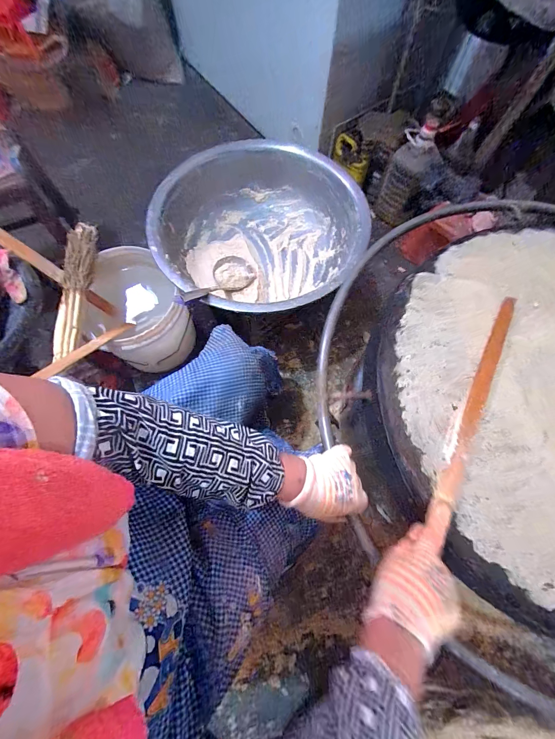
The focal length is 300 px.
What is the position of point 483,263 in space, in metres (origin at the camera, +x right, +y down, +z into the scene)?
(0.348, -0.179, 0.508)

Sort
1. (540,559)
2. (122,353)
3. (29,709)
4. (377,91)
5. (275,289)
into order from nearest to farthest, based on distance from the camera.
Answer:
(29,709), (540,559), (122,353), (275,289), (377,91)

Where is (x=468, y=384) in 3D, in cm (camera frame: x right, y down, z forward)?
(28.5, 2.2, 45.0)

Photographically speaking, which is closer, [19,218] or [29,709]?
[29,709]

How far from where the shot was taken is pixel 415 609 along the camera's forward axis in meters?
0.310

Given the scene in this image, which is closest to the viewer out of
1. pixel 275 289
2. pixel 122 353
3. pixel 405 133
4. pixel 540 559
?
pixel 540 559

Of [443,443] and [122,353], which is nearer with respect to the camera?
[443,443]

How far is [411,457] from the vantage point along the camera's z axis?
0.417m

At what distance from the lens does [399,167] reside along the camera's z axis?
105.2 cm

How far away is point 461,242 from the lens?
0.526m

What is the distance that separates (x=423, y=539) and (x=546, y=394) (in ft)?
0.997

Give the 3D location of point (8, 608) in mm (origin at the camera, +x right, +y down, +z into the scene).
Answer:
(-142, 126, 159)

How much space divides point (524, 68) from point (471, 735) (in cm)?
146.7

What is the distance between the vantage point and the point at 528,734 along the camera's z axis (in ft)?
1.280

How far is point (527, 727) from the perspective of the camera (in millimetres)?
397

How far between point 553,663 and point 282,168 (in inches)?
57.78

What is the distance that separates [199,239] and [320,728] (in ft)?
3.130

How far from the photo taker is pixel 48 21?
1.159 meters

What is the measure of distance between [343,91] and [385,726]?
152.6 cm

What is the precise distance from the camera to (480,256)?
513 mm

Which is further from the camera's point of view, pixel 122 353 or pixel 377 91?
pixel 377 91

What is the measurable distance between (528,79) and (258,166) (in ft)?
2.460

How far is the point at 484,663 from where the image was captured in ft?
1.225
